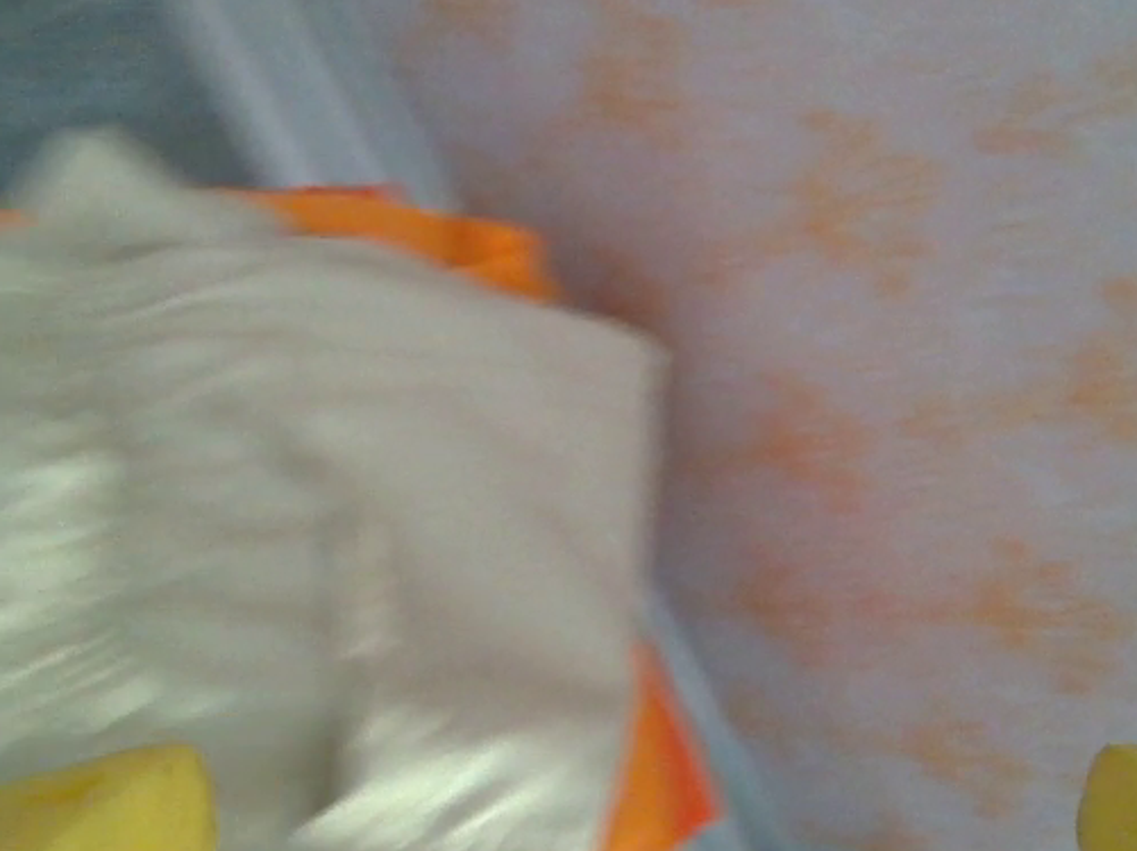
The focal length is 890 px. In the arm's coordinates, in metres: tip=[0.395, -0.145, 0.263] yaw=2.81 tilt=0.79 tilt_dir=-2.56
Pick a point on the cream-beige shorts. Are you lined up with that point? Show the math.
Cream-beige shorts: at (255, 600)
Going straight down, the gripper lands at: (346, 675)
Gap right in the image ≈ -0.020 m
Gap up in the image ≈ 0.018 m
Image right, in the arm's axes = (cos(yaw), sin(yaw)) = (cos(2.81), sin(2.81)) = (-0.946, 0.326)
Image up, in the arm's axes = (-sin(yaw), cos(yaw)) = (-0.326, -0.946)
Move = gap right × image right + gap up × image up = -0.020 × (-0.946, 0.326) + 0.018 × (-0.326, -0.946) = (0.013, -0.024) m
New position = tip + move = (0.395, -0.145) + (0.013, -0.024) = (0.408, -0.169) m
Length of the move = √(0.013² + (-0.024)²) = 0.027 m
Lined up (within 0.02 m)? 0.027 ≥ 0.02, so no
